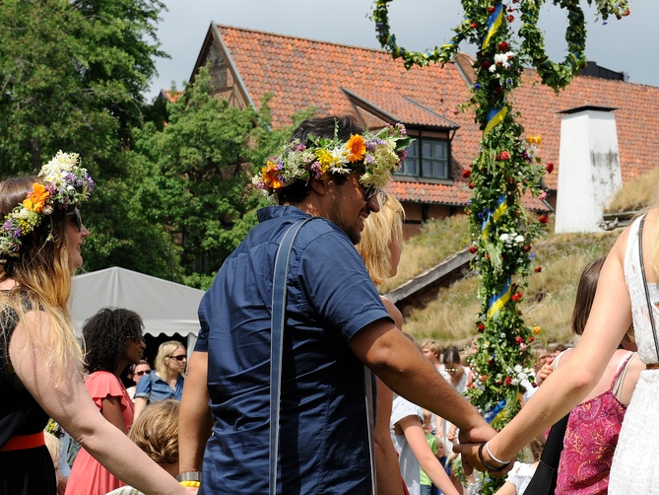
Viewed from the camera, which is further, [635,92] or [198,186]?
[635,92]

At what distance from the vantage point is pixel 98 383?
5.68 metres

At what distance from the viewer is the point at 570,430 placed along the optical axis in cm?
397

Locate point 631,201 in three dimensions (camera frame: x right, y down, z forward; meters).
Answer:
(5.49, -0.83, 19.01)

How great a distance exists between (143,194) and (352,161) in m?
25.4

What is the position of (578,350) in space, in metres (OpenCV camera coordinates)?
(0.75, 0.31, 3.17)

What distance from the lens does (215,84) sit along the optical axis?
35.0m

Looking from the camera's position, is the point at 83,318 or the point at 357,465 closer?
the point at 357,465

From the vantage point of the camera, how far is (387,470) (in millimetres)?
3580

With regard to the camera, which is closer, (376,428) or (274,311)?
(274,311)

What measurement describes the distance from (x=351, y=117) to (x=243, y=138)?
2484 cm

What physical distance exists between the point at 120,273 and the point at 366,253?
11289 millimetres

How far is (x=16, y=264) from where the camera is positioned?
3.60 m

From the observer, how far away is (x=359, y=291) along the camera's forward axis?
9.50ft

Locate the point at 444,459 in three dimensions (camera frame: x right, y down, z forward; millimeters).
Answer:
(1428, 2616, 13094)

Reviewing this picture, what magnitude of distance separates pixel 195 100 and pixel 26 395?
2595 cm

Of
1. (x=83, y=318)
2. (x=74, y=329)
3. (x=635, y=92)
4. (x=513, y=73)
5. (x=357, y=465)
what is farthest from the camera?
(x=635, y=92)

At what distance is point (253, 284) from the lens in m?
3.07

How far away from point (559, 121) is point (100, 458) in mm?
38275

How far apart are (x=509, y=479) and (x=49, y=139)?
18113 mm

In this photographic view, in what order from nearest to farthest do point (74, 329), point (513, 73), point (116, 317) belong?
point (74, 329)
point (116, 317)
point (513, 73)

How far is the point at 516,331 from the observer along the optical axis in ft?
26.2

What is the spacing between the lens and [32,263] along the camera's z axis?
3.59m
